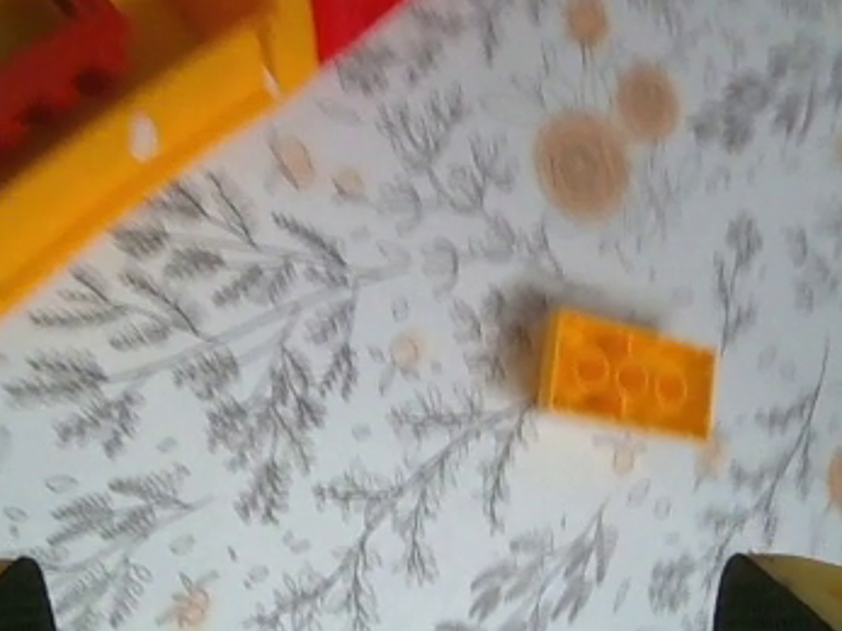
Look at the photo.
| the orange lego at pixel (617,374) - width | 0.030m. |
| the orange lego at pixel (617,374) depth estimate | 0.300m. |
